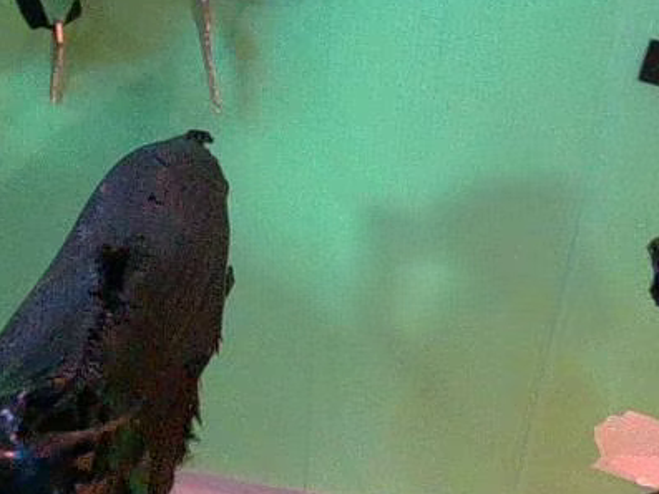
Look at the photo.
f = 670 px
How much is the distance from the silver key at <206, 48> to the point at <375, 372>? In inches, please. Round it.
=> Approximately 7 inches.
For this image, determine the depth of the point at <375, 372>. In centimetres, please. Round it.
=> Approximately 35 centimetres.
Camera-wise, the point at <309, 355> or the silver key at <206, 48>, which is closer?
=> The silver key at <206, 48>.
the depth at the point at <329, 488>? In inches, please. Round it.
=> Approximately 16 inches.
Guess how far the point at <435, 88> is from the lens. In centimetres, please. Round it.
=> Approximately 28 centimetres.
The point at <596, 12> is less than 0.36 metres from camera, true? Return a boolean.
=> True
